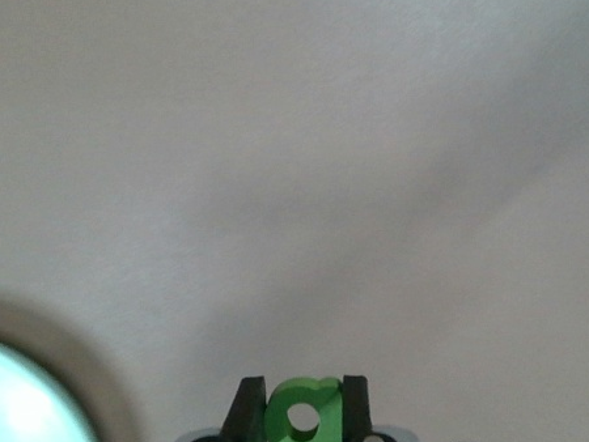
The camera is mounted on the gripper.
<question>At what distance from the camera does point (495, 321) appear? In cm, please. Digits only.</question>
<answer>27.6</answer>
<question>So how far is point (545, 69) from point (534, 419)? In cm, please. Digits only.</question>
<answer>19.8</answer>
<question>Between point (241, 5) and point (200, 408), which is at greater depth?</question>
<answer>point (200, 408)</answer>
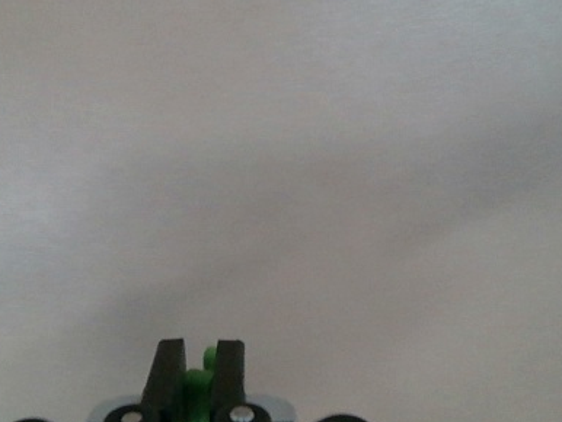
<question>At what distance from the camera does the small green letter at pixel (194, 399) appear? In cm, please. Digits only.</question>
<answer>14.5</answer>
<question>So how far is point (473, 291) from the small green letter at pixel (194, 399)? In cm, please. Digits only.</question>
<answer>16.8</answer>
